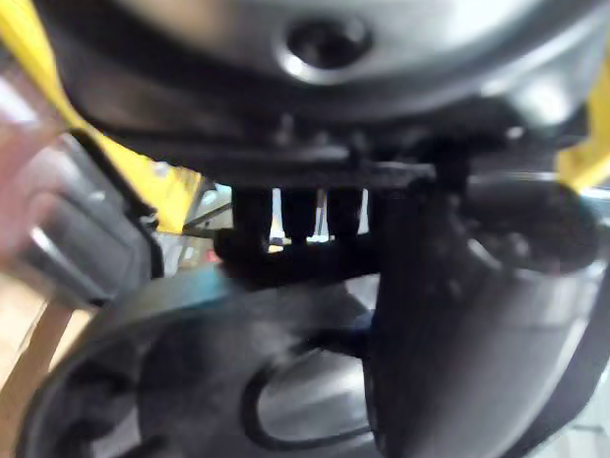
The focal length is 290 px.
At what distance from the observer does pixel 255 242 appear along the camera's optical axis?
0.346 feet

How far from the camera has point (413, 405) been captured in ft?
0.19

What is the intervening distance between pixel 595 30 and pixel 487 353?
4.9cm

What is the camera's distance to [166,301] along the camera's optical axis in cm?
8.2

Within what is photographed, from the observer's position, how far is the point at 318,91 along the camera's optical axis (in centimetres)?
4.5

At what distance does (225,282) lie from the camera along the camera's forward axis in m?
0.09

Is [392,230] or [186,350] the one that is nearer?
[392,230]

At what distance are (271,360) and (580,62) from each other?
111mm

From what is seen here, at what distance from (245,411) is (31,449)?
2.84 inches

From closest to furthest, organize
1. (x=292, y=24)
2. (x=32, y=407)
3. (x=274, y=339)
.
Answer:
1. (x=292, y=24)
2. (x=32, y=407)
3. (x=274, y=339)

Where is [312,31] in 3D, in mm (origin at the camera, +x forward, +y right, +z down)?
(41, 1, -26)

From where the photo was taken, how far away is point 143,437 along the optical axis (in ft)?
0.33

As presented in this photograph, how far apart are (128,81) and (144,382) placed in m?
0.10

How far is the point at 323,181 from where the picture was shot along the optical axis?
0.06 m

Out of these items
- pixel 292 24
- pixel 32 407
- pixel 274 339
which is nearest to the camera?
pixel 292 24

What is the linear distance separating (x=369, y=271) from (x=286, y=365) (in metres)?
0.05

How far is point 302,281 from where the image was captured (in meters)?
0.08

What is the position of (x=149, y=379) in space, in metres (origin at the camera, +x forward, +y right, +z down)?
(0.102, -0.054, 0.053)

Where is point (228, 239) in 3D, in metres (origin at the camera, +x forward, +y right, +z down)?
(0.104, -0.027, 0.004)

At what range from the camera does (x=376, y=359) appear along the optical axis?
6.8 centimetres

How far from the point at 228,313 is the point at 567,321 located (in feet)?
0.29

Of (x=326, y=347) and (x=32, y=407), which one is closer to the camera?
(x=32, y=407)
